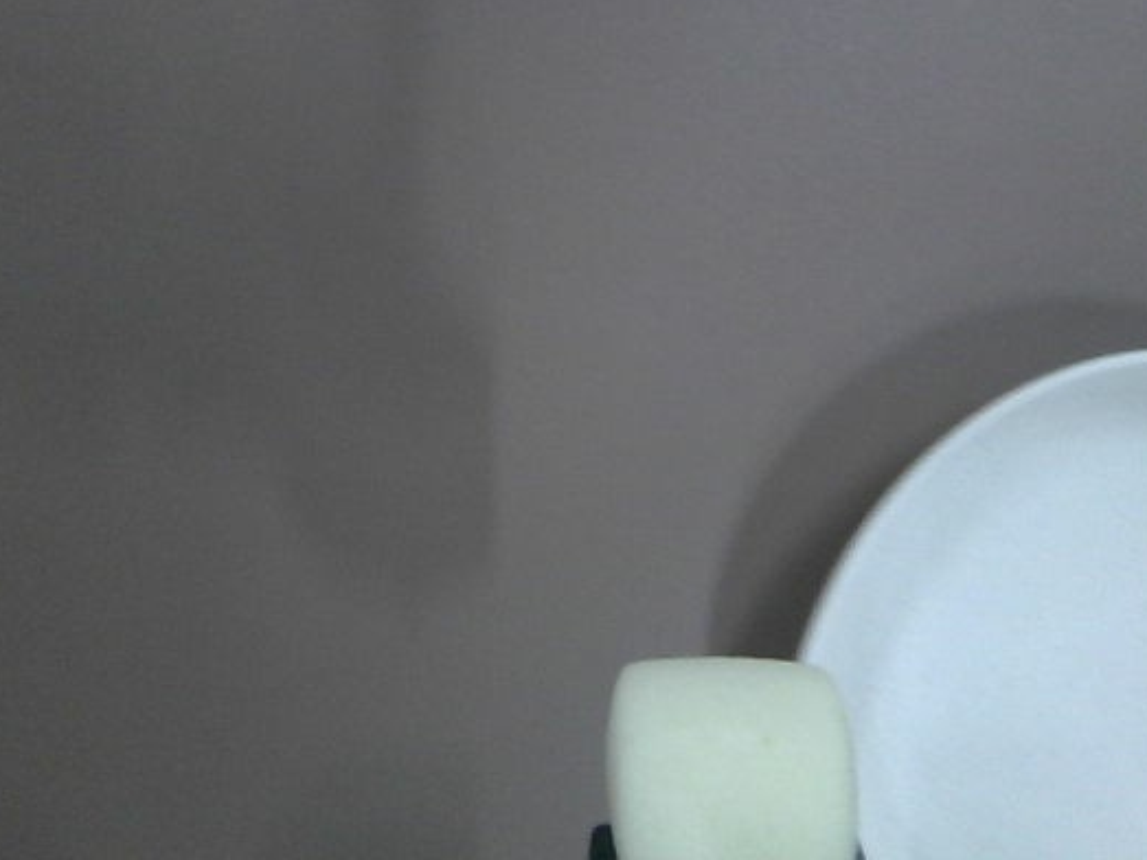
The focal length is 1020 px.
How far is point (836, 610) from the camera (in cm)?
25.9
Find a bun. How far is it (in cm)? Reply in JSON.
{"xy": [733, 755], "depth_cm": 13.1}
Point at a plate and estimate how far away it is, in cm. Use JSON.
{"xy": [1110, 617], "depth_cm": 29.5}
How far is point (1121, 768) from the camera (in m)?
0.297
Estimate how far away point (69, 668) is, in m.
0.247
